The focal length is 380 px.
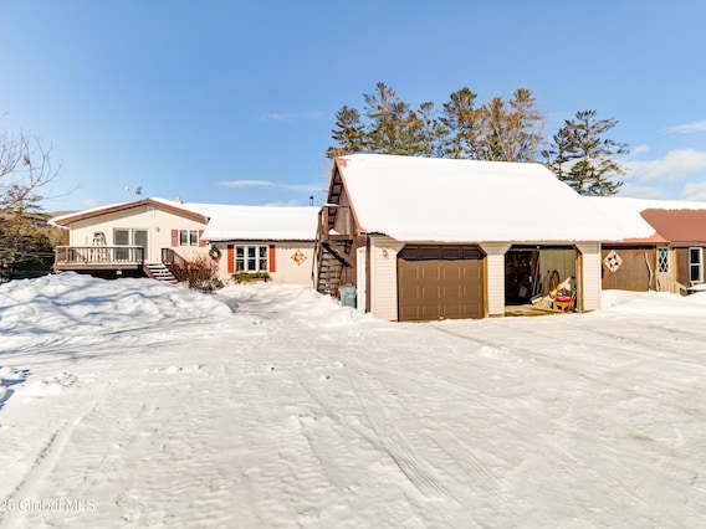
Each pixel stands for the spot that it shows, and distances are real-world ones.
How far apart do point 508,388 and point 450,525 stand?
3151 millimetres

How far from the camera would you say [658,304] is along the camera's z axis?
1401 cm

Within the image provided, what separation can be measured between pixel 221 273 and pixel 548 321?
16489mm

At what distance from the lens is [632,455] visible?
3.29 meters

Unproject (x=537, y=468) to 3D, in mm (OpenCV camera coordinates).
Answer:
(1505, 1664, 3049)

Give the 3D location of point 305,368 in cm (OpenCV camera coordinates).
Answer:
(-76, 168, 620)

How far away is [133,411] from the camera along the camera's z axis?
14.3ft

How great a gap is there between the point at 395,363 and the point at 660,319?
33.4ft

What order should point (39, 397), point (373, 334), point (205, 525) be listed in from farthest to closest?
point (373, 334)
point (39, 397)
point (205, 525)

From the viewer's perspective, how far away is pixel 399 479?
2902 millimetres

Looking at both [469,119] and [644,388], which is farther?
[469,119]

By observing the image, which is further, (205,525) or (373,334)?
(373,334)

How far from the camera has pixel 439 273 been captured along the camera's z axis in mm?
12666

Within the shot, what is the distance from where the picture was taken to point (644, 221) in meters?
18.6

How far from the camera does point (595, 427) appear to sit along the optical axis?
3.85 meters

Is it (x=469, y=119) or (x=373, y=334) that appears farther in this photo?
(x=469, y=119)

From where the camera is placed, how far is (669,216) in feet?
63.9

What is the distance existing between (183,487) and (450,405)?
2.91 m

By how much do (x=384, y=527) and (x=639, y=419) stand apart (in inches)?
134

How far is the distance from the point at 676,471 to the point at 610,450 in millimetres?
470

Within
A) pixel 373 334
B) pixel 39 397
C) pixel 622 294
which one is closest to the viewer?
pixel 39 397

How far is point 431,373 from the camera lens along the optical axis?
234 inches

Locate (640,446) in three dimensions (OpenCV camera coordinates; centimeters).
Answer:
(268, 170, 345)
